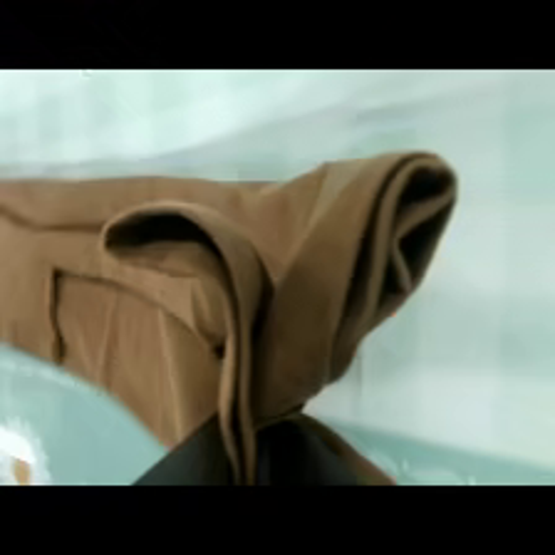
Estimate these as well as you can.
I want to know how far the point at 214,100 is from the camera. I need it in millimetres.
354 mm
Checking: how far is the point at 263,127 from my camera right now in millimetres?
333 mm
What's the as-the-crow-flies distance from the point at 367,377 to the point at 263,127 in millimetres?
156 mm
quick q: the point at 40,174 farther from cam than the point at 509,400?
yes
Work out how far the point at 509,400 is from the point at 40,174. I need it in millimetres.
421 mm
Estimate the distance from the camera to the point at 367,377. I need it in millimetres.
314 mm
